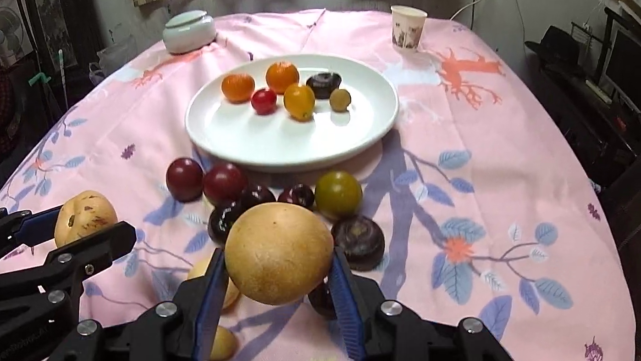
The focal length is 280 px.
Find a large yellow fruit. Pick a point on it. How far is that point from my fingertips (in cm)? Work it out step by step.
Where the fingertips would meet: pixel (282, 262), depth: about 12.9 cm
Large yellow fruit: pixel (279, 247), depth: about 11.0 cm
Forward = object depth - fingertip depth = 11.0 - 12.9 = -1.9 cm
Right of the fingertips: about -0.1 cm
Down from the fingertips: about -1.1 cm
Distance = sqrt(forward^2 + right^2 + down^2) = sqrt((-1.9)^2 + (-0.1)^2 + (-1.1)^2) = 2.2 cm
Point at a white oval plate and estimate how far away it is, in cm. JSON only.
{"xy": [267, 143], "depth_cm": 30.9}
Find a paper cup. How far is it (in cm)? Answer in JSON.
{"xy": [410, 19], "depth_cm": 41.3}
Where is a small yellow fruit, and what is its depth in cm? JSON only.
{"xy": [226, 342], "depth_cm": 15.6}
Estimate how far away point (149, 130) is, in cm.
37.6
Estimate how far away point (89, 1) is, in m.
1.13
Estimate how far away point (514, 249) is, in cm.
17.5
